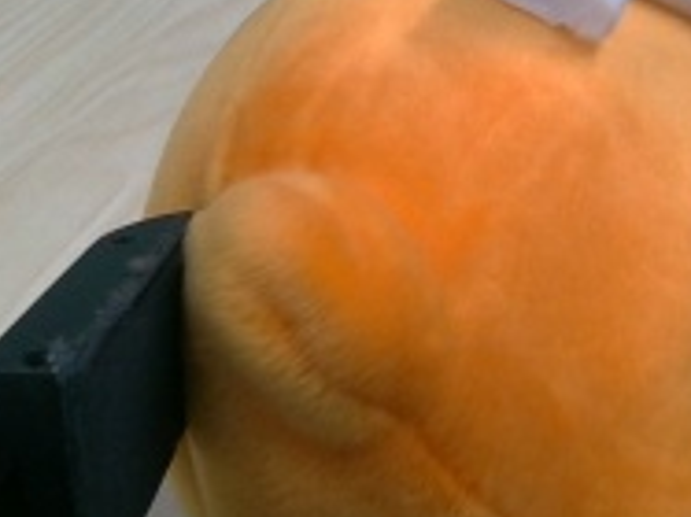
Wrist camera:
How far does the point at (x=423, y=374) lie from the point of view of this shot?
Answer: 8.0cm
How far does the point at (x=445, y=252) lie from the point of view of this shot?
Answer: 8.2cm
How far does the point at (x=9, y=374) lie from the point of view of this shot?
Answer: 6.6cm
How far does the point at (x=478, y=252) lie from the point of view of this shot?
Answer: 8.2cm
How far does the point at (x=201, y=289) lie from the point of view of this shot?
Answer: 8.6cm
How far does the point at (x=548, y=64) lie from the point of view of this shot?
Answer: 8.8cm
